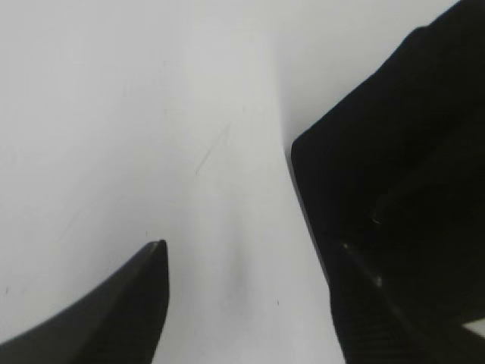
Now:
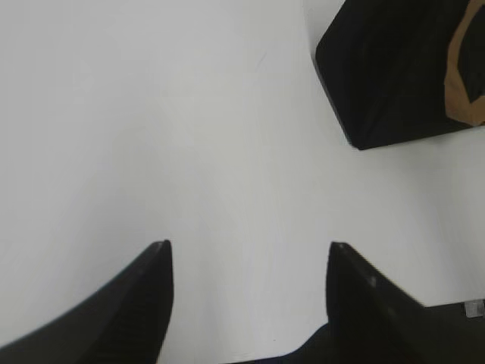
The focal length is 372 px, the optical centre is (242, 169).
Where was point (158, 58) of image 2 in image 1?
[28, 156]
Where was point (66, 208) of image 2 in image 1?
out of view
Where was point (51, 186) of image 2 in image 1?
out of view
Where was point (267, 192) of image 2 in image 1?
out of view
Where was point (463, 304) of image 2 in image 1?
out of view
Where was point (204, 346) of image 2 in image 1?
out of view
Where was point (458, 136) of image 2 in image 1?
out of view
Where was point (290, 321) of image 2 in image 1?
out of view
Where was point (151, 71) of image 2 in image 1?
[10, 183]
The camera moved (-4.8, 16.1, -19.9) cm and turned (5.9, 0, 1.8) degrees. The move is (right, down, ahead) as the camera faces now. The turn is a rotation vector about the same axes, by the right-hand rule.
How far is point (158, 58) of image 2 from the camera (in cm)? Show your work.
Match in image 1: (28, 156)
Lens distortion: small
Corrected for the turn = (28, 156) rotated by (-5.9, 0, -1.8) degrees = (28, 201)
Shift in y = 201 - 58 = 143 px
Pixels from centre = 201 - 169 = 32 px
Depth = (focal length * move down - pixels from centre * move ahead) / shift = (372 * 16.1 - 32 * (-19.9)) / 143 = (5989.2 - (-636.8)) / 143 = 6626 / 143 = 46.3 cm
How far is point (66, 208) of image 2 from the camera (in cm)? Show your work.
Match in image 1: out of view, so can't triangulate
Estimated depth ~ 37.4 cm
